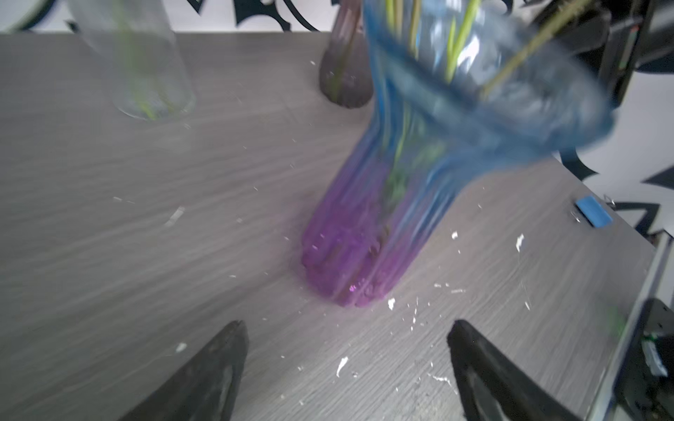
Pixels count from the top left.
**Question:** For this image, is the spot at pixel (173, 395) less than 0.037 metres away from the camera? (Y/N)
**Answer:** N

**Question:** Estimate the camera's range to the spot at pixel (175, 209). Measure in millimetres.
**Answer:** 246 millimetres

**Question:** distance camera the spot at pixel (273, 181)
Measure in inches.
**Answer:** 11.6 inches

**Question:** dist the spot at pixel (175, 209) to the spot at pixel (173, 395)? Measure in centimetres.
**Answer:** 23.4 centimetres

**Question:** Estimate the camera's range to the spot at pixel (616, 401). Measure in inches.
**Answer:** 10.1 inches

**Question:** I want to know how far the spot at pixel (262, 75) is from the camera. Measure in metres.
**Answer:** 0.401 metres

